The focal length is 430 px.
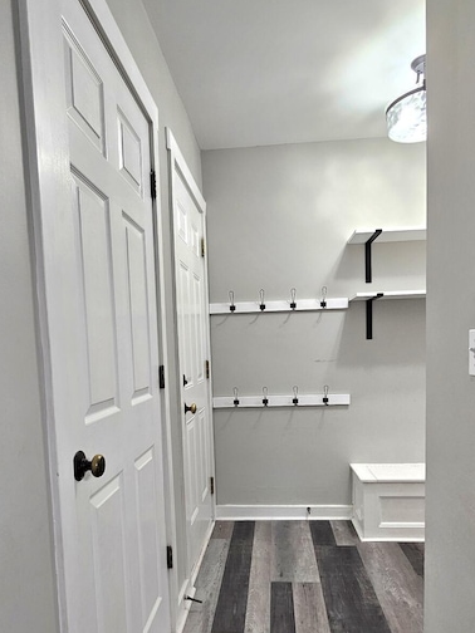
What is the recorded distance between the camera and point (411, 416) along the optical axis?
285cm

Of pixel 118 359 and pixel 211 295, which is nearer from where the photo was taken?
pixel 118 359

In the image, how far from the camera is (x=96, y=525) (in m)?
1.01

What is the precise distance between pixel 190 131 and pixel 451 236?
1.95 meters

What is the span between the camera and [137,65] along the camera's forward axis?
68.1 inches

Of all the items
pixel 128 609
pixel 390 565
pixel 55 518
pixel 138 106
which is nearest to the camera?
pixel 55 518

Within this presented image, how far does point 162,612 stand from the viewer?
4.95ft

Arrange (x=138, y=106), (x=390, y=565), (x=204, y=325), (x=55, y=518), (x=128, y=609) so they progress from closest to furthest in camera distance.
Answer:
(x=55, y=518) < (x=128, y=609) < (x=138, y=106) < (x=390, y=565) < (x=204, y=325)

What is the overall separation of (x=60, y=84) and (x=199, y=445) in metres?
1.92

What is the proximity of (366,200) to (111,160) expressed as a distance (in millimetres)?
2088

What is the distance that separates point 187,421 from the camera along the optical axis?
2201 mm

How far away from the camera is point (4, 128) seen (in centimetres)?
81

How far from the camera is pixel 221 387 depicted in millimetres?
2967

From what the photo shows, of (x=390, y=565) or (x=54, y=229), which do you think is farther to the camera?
(x=390, y=565)

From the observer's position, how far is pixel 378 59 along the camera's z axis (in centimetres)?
228

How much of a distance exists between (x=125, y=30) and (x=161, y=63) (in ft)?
1.70

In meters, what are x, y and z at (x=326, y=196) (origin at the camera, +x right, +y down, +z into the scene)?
(0.59, -0.75, 3.04)

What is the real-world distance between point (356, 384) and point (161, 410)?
5.42 feet

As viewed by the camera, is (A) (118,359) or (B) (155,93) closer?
(A) (118,359)

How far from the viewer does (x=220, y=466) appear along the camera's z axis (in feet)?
9.53

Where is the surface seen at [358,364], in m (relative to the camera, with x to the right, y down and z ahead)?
(0.82, 0.35, 2.92)

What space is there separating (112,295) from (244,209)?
1973 millimetres

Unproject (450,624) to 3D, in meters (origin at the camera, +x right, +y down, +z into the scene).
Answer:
(0.61, 0.88, 1.10)
